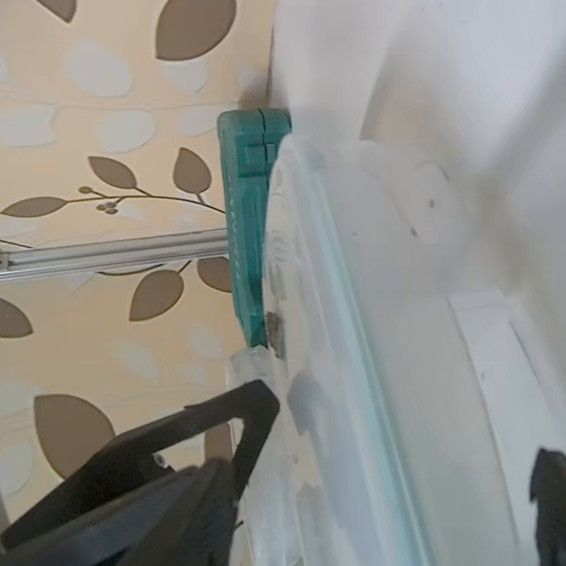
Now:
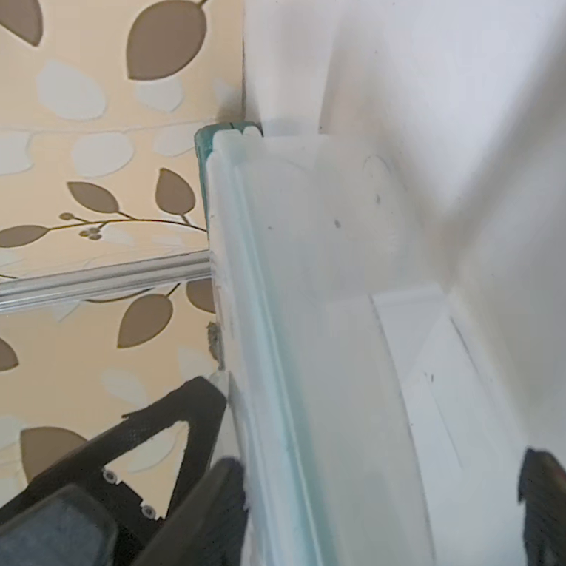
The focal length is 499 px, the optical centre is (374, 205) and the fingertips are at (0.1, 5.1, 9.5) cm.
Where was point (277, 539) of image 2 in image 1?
[373, 527]
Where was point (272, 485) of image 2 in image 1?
[366, 476]
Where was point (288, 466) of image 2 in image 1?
[384, 458]
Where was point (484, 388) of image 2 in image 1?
[538, 389]
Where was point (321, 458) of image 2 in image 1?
[415, 450]
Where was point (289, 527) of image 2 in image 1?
[386, 515]
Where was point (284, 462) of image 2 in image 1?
[379, 455]
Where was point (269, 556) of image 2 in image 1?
[362, 542]
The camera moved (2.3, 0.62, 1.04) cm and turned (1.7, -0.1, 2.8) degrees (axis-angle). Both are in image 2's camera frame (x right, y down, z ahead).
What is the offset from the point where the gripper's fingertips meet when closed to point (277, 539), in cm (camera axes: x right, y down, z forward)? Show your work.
In image 1: (373, 527)
Lens distortion: small
Without the rotation = (373, 527) rotated by (-1.7, 0.1, -2.8) degrees = (390, 548)
Parallax in x = 390 − 277 = 113 px
Pixels from centre = 390 − 374 = 16 px
Depth = (focal length × move right − pixels from centre × move ahead) / parallax = (499 × 2.3 − 16 × 1.04) / 113 = (1147.7 − 16.64) / 113 = 1131.06 / 113 = 10.0 cm
Right of the camera ≈ -2.0 cm
Down from the camera ≈ 6.3 cm
From the fingertips = (right, down, depth) − fingertips = (-2.0, 6.3, 10.0) − (0.1, 5.1, 9.5) = (-2.1, 1.2, 0.5) cm
If I closed now, would that point be between the fingertips? maybe
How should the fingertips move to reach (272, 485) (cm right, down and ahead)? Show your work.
In image 1: (366, 476)
Lens distortion: small
Without the rotation = (366, 476) rotated by (-1.7, 0.1, -2.8) degrees = (381, 496)
Parallax in x = 381 − 272 = 109 px
Pixels from centre = 381 − 374 = 7 px
Depth = (focal length × move right − pixels from centre × move ahead) / parallax = (499 × 2.3 − 7 × 1.04) / 109 = (1147.7 − 7.28) / 109 = 1140.42 / 109 = 10.5 cm
Right of the camera ≈ -2.2 cm
Down from the camera ≈ 5.5 cm
From the fingertips = (right, down, depth) − fingertips = (-2.2, 5.5, 10.5) − (0.1, 5.1, 9.5) = (-2.3, 0.4, 1.0) cm
If I closed now, would that point be between the fingertips? maybe
